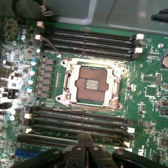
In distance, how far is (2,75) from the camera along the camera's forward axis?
205mm

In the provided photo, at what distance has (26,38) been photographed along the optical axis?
0.209m

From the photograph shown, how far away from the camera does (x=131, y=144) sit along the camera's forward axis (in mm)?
212

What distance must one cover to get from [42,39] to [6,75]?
0.267 feet

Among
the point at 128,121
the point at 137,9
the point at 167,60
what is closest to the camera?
the point at 137,9

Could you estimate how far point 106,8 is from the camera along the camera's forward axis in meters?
0.177

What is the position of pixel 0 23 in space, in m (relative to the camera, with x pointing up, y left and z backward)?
(0.097, 0.134, -0.211)

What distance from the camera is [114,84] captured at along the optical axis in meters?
0.213

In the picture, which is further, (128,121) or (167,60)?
(167,60)

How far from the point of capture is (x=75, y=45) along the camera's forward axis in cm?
21.4

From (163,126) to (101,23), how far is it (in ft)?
0.601

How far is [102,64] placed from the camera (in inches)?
8.53

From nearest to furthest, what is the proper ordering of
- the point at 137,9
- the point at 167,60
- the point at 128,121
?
the point at 137,9
the point at 128,121
the point at 167,60

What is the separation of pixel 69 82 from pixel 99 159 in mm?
134

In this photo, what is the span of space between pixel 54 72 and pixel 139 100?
0.138m

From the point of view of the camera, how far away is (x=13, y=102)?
207 millimetres

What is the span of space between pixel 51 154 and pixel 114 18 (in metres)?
0.186

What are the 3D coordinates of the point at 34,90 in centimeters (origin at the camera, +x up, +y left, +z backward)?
(-1.0, 7.7, -21.0)

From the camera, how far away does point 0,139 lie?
0.203 meters

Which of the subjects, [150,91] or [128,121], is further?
[150,91]

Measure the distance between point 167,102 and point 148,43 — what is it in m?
0.094

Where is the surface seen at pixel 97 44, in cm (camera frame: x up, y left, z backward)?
(6.1, -2.1, -21.7)
